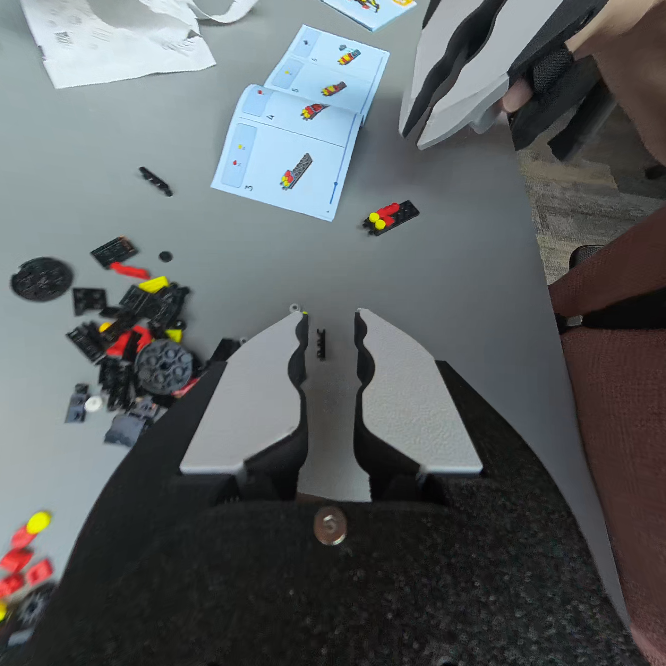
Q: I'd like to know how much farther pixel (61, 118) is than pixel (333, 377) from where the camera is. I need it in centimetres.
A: 4.4 cm
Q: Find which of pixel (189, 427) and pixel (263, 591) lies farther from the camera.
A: Pixel (189, 427)
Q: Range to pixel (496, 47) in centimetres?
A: 15.9 cm
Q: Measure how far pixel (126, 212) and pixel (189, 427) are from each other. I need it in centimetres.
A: 21.5 cm
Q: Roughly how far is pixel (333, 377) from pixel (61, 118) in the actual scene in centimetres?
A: 30.9 cm
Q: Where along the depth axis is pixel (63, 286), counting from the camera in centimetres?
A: 18.2 cm
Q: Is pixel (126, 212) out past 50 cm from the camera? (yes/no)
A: No
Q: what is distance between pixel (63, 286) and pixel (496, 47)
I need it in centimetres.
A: 30.0 cm
